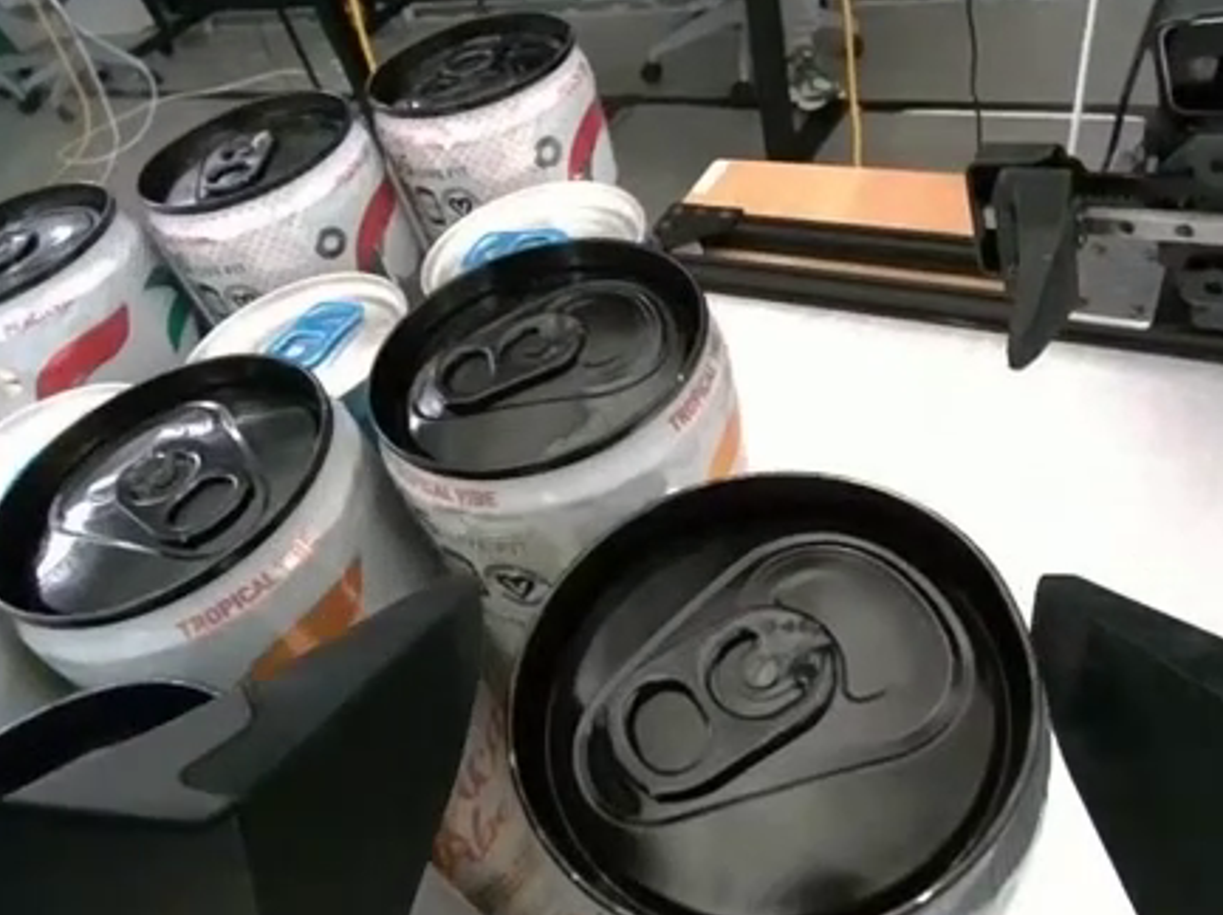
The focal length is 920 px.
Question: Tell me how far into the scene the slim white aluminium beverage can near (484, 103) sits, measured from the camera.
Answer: 21.5 cm

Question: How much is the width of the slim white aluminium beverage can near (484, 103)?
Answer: 5.5 cm

